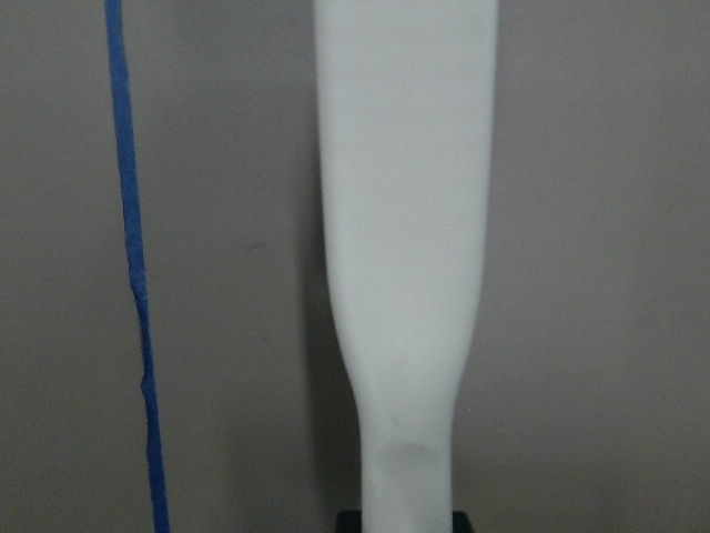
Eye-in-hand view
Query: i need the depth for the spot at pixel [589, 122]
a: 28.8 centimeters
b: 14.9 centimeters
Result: a
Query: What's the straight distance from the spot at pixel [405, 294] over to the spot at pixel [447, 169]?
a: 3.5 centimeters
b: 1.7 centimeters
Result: a
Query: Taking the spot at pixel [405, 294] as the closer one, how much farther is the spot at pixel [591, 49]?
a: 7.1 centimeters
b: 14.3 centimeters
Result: b
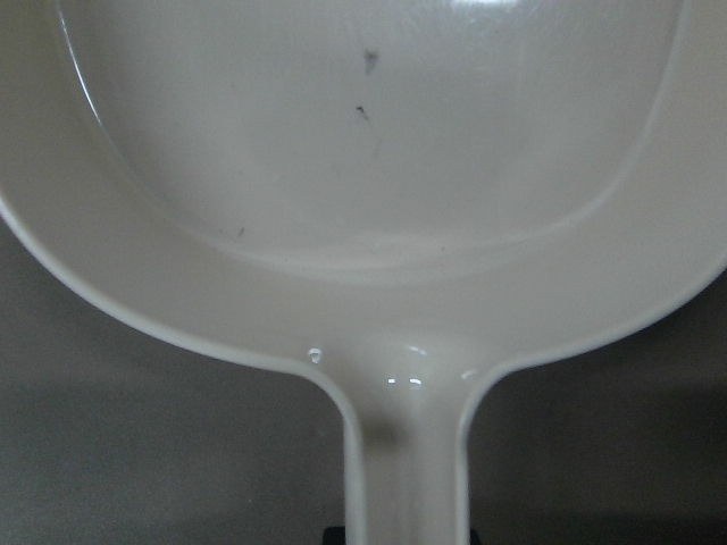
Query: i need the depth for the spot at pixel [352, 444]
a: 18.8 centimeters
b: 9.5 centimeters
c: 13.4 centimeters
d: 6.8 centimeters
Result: c
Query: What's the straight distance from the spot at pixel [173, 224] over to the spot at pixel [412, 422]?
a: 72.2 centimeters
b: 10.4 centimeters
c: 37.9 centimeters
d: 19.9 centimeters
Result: b
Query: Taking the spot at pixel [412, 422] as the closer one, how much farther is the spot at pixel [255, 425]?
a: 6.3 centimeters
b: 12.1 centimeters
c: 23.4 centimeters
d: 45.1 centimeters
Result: a
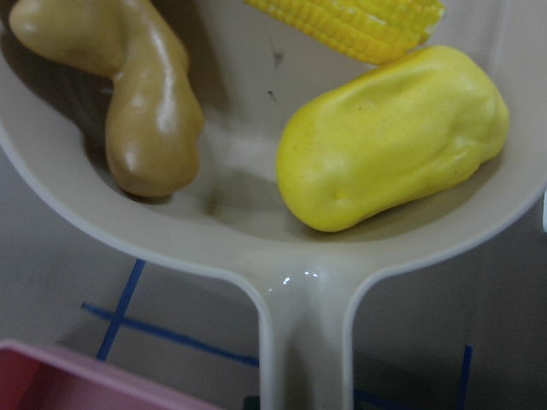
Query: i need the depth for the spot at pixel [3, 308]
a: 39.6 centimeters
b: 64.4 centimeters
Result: a
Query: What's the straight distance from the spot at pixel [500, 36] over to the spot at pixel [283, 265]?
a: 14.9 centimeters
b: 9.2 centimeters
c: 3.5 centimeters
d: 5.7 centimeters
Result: a
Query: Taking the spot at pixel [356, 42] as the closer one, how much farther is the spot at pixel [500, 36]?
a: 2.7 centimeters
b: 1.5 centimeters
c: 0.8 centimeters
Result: a
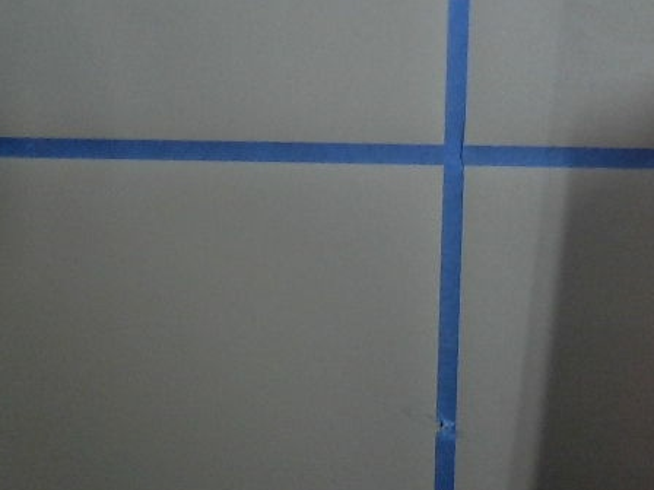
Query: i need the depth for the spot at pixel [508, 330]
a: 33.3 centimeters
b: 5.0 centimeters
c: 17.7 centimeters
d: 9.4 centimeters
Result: a
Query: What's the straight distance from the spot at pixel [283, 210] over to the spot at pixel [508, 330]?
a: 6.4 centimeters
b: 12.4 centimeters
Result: b
